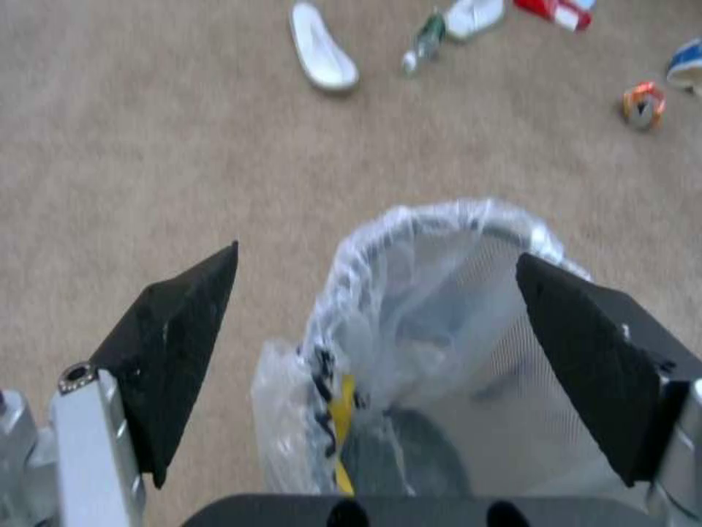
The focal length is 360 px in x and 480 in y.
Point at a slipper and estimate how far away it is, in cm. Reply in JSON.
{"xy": [330, 70], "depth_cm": 71.6}
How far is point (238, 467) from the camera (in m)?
0.404
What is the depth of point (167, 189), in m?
0.562
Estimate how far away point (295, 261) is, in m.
0.538
